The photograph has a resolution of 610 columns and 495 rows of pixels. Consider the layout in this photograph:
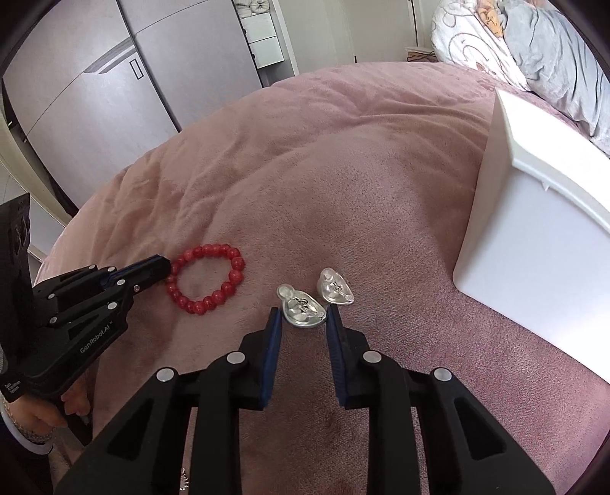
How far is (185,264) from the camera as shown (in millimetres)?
178

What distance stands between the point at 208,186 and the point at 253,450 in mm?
233

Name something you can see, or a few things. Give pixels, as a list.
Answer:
- white box (533, 248)
- bracelet (228, 281)

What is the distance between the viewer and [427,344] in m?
0.111

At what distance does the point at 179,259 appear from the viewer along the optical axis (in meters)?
0.178

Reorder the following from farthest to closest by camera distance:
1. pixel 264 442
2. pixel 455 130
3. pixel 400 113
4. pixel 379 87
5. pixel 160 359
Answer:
1. pixel 379 87
2. pixel 400 113
3. pixel 455 130
4. pixel 160 359
5. pixel 264 442

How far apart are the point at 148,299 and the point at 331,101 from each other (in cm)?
29.8

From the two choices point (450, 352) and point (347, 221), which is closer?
point (450, 352)

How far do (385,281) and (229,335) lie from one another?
4.14 inches

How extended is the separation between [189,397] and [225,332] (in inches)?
3.27

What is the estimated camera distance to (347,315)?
0.132 metres

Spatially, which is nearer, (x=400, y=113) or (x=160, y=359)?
(x=160, y=359)

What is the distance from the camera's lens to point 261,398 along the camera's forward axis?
63mm

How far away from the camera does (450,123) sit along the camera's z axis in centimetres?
21.7

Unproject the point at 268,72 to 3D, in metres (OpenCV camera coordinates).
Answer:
(-0.263, -1.324, 1.330)

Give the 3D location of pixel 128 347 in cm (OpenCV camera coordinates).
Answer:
(-14.3, 7.7, 13.9)

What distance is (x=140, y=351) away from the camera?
0.138 meters

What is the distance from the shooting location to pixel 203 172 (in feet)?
0.770
